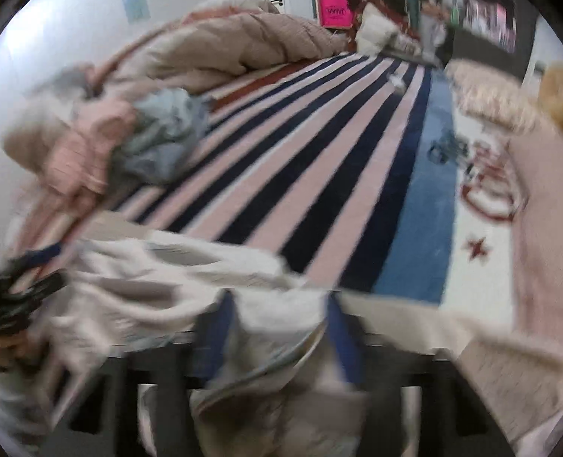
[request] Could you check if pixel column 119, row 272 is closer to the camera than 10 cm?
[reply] No.
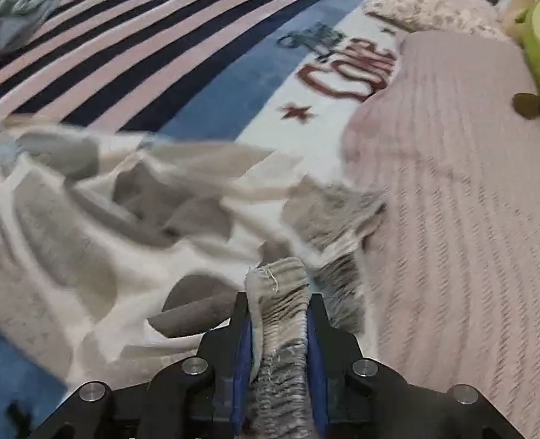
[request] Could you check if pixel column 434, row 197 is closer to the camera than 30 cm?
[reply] Yes.
